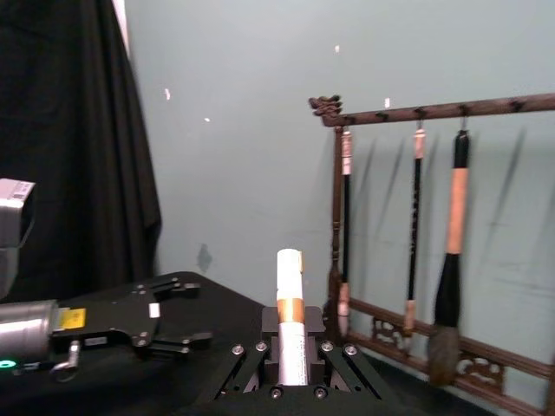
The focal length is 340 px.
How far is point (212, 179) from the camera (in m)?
0.761
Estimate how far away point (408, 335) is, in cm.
37.3
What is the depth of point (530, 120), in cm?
32.7
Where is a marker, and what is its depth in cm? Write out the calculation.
Pixel: (290, 286)
Edge pixels: (279, 317), (305, 316)
Size in pixels = √((305 - 279)² + (317 - 316)²) = 26 px
Real size ≈ 1.2 cm
Depth = focal length × real size / size in pixels = 340 × 1.2 / 26 = 15.7 cm
